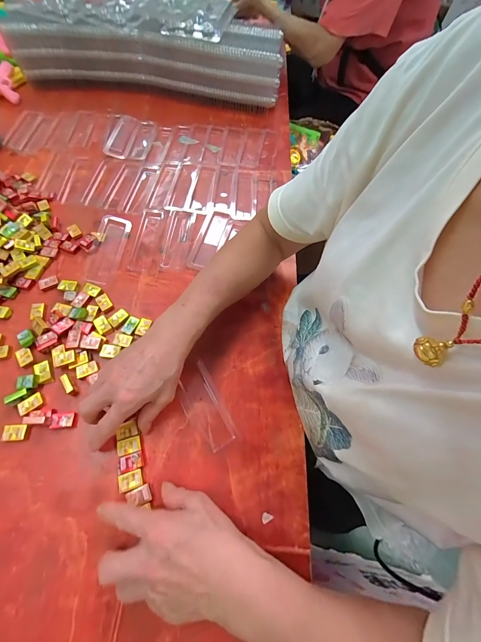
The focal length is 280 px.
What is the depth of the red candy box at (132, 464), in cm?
31.9
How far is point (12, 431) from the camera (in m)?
0.322
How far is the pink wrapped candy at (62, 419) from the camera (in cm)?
33.3
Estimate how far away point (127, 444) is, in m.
0.322
